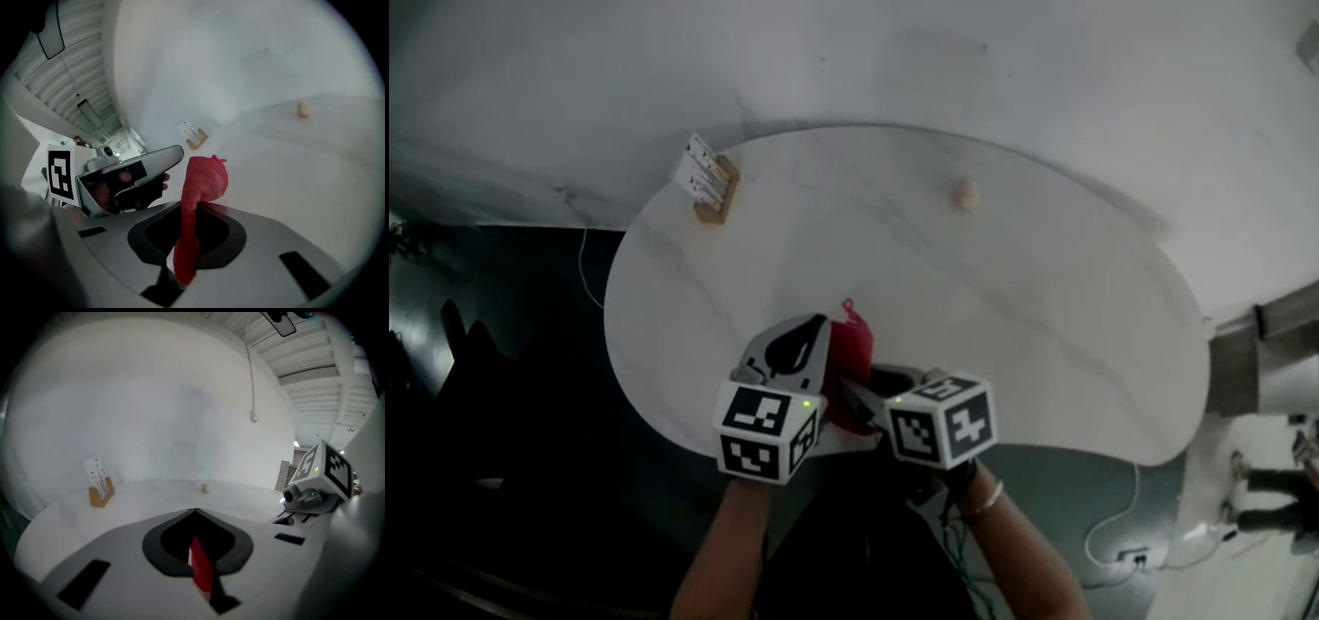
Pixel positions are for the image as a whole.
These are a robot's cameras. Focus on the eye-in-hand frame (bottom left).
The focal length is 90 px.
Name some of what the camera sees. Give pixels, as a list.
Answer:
- cloth [201, 572]

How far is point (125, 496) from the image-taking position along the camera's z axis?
0.896ft

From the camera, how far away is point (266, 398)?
2.269 ft

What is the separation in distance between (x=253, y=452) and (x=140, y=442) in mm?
862

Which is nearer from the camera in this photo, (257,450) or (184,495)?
(184,495)

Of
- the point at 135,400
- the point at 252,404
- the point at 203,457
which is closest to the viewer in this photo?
the point at 135,400

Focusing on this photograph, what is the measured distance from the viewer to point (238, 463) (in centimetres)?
66.5

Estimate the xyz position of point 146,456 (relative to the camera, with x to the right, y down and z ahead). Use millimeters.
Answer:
(-231, -48, 429)

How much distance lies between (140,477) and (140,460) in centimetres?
8.9

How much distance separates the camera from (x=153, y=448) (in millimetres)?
433

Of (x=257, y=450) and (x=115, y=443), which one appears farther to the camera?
(x=257, y=450)

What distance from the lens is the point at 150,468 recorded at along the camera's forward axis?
446mm

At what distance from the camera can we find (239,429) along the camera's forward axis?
609 millimetres

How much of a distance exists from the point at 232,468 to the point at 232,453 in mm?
110

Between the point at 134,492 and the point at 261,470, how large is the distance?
3.501ft

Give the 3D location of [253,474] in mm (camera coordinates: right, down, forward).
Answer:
(584, 83, 779)

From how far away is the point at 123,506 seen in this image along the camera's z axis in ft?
0.741

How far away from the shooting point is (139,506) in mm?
250
